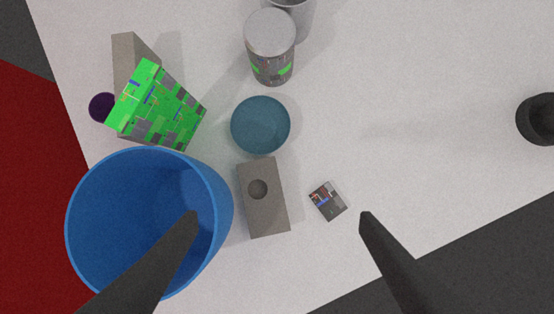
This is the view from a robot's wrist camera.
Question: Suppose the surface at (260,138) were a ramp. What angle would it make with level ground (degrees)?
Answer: Approx. 0 degrees.

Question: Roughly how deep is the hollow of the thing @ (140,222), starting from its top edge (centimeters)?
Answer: Approx. 15 cm.

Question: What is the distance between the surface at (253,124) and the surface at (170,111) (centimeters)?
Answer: Approx. 14 cm.

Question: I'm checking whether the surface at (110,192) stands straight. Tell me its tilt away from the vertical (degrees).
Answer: Approx. 2 degrees.

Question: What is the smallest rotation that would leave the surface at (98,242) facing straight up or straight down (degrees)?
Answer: Approx. 89 degrees.

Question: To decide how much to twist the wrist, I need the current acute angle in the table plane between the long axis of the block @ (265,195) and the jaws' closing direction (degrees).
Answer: Approx. 77 degrees.

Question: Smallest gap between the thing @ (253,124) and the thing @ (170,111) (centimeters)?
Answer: Approx. 6 cm.

